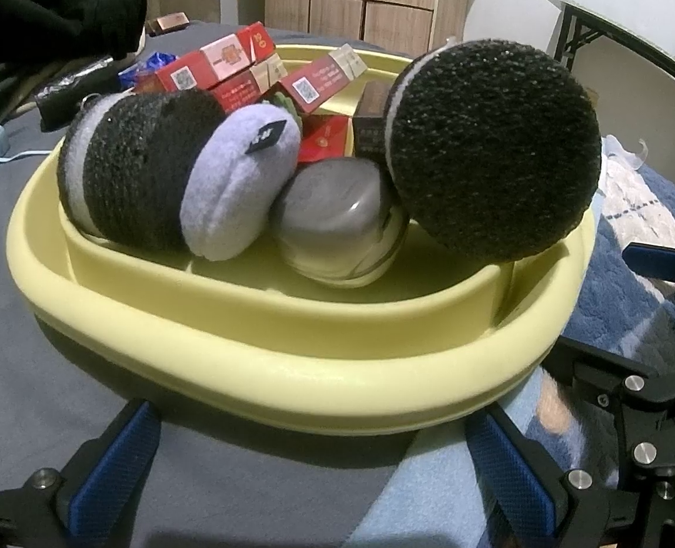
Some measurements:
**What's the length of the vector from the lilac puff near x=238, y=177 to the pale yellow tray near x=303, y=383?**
0.067 meters

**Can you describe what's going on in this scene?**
A pale yellow tray filled with assorted items sits on a grey fabric surface, with the blue-padded jaws of a gripper in front of it. Inside are rough black foam cylinders, a soft lilac pad, a shiny grey rounded object and some small red boxes. Wooden furniture and part of a white table can be seen behind.

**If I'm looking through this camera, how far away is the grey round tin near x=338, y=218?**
0.112 meters

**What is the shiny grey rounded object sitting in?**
The pale yellow tray

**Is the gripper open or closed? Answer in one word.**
Open

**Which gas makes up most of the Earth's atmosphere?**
Nitrogen

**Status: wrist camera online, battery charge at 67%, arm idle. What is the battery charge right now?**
The battery charge is 67%.

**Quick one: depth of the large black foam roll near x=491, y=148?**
0.090 meters

